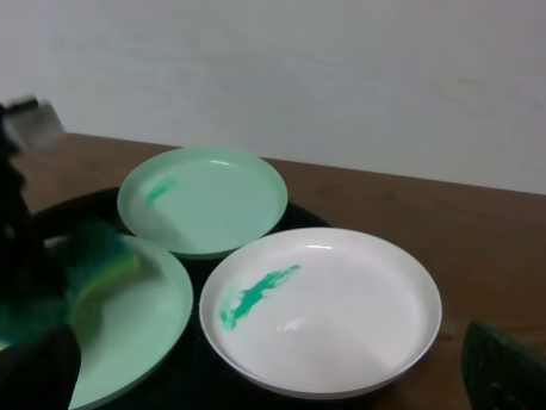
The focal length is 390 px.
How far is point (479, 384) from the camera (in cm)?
8.7
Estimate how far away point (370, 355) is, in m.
0.29
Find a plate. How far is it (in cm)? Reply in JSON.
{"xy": [321, 309], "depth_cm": 32.6}
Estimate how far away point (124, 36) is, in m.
0.56
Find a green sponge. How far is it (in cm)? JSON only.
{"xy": [95, 256], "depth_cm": 30.0}
